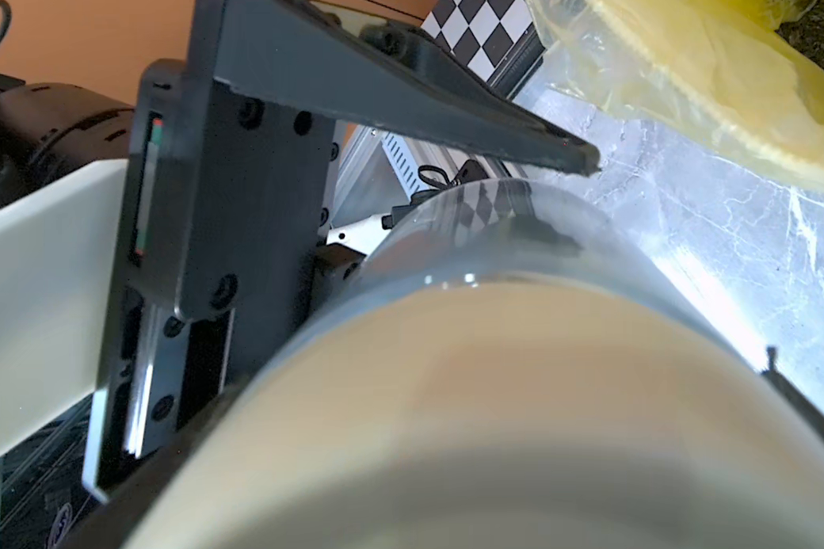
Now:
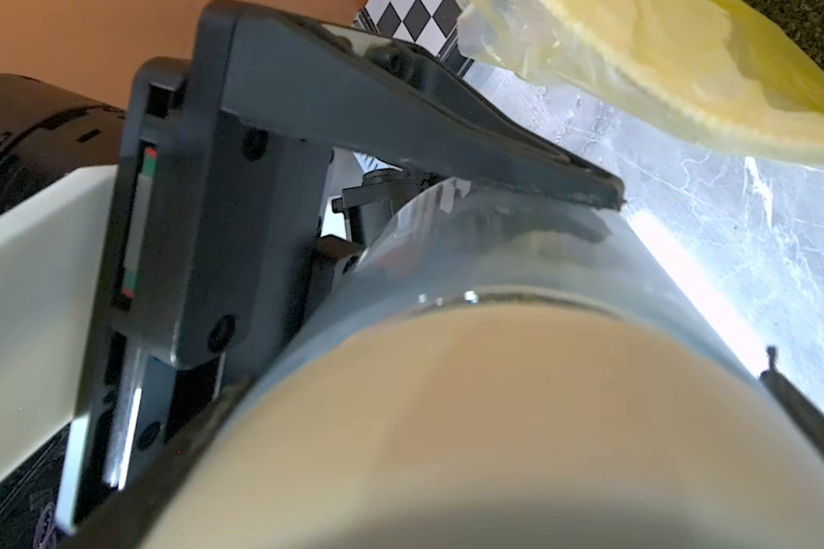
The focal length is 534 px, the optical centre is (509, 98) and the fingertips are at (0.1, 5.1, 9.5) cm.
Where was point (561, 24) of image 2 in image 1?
[648, 67]
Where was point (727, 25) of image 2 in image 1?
[793, 73]
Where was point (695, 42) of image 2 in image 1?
[764, 87]
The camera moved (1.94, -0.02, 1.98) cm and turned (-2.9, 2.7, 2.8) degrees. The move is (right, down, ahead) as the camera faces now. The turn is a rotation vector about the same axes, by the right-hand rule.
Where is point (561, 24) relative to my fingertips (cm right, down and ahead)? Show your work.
Same point in image 1: (648, 67)
Lens distortion: small
With the camera's turn undone = (648, 67) rotated by (2.9, -2.7, -2.8) degrees = (620, 34)
Shift in x = 620 - 561 = 59 px
Pixels from centre = 620 - 509 = 111 px
Depth = (focal length × move right - pixels from centre × move ahead) / shift = (534 × 1.94 - 111 × 1.98) / 59 = (1035.96 - 219.78) / 59 = 816.18 / 59 = 13.8 cm
Right of the camera = (x - centre x) × depth / focal length = (561 - 509) × 13.8 / 534 = 1.3 cm
Down from the camera = (y - centre y) × depth / focal length = (24 - 98) × 13.8 / 534 = -1.9 cm
Offset = (right, down, depth) - fingertips = (1.3, -1.9, 13.8) - (0.1, 5.1, 9.5) = (1.2, -7.0, 4.3) cm
Would closing now pinch that exact spot? no
